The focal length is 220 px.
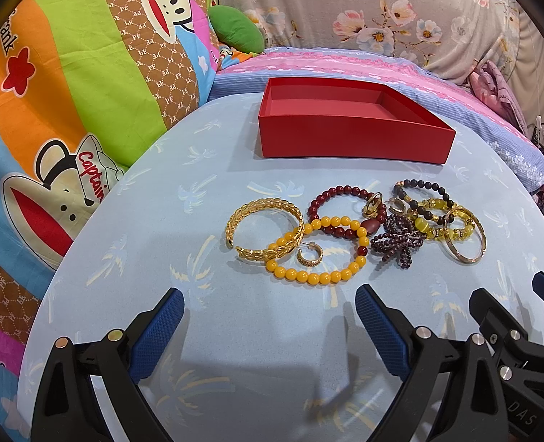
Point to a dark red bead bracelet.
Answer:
[325, 199]

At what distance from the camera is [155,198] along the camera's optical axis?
20.6 cm

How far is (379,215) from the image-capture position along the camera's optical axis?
0.165 metres

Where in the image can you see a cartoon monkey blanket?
(51,116)

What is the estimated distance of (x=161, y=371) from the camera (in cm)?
9.7

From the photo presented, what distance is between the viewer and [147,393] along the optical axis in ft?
0.280

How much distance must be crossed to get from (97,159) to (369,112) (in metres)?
0.464

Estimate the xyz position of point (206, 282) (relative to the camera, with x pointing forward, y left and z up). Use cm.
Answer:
(14.1, 4.4, -4.2)

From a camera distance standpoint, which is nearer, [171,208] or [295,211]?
[295,211]

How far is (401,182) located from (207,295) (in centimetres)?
20.2

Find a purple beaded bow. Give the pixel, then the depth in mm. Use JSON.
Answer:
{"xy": [398, 242], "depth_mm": 137}

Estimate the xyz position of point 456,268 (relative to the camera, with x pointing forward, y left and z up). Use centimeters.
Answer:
(12.9, -14.8, -3.7)

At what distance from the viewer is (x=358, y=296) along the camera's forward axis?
110 mm

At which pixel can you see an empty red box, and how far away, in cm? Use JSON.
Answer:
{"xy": [351, 141], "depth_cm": 21.6}

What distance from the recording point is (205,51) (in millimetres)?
439

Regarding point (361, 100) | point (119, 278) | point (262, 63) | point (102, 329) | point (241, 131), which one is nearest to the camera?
point (102, 329)

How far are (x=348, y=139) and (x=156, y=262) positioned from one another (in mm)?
216

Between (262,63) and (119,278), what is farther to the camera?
(262,63)

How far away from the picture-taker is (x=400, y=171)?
213 mm

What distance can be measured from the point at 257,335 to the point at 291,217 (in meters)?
0.095

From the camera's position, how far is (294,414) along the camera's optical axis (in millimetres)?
81

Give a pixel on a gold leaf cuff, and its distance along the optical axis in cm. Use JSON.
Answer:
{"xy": [264, 230], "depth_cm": 17.0}

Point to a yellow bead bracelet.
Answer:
[315, 275]
